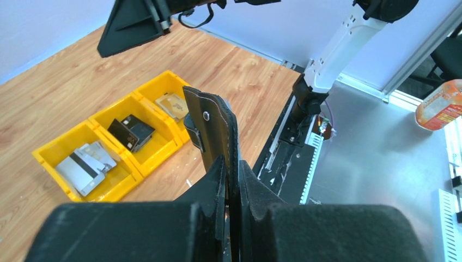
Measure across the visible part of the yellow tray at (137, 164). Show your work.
Physical size ≈ 18.6 cm
Edge pixels: (104, 109), (145, 177)
Size in pixels = √((145 - 104)² + (177 - 109)²) = 79 px
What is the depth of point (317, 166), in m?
0.627
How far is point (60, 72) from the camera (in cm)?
68.2
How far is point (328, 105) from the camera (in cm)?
76.5
